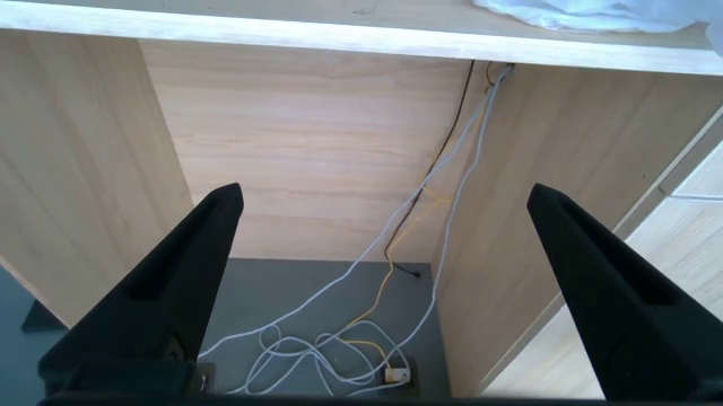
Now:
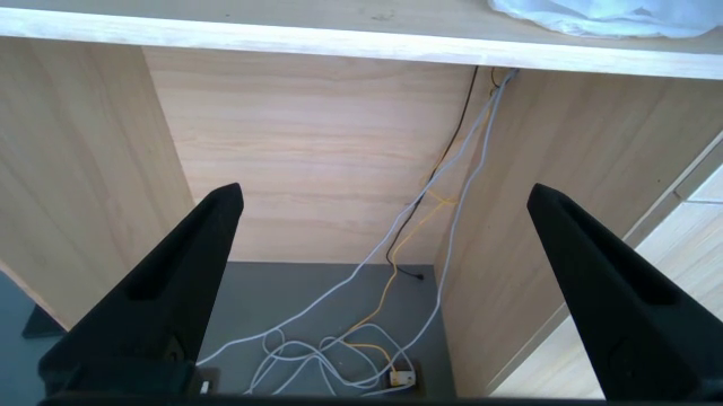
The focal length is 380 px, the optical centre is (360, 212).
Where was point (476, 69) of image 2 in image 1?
[471, 67]
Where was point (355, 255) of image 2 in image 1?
[351, 252]
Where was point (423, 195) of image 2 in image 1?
[419, 193]
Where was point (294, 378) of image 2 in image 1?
[289, 374]
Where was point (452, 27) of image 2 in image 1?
[433, 21]
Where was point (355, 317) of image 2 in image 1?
[351, 314]
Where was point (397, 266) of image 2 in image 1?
[393, 264]
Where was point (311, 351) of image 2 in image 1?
[307, 347]
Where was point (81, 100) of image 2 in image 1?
[78, 95]
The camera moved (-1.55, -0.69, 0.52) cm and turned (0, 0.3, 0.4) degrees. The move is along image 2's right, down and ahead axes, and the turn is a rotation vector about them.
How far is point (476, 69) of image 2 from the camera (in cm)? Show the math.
Match in image 1: (471, 67)
Lens distortion: small
With the camera's turn undone = (471, 67) rotated by (0, -0.3, -0.4) degrees = (468, 66)
Shift in x = 468 - 476 = -8 px, too small to triangulate
Depth by eye: about 79.0 cm
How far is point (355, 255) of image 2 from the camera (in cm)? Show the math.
Match in image 1: (351, 252)
Lens distortion: small
With the camera's turn undone = (351, 252) rotated by (0, -0.3, -0.4) degrees = (349, 252)
Shift in x = 349 - 355 = -6 px, too small to triangulate
Depth by eye: about 122.9 cm
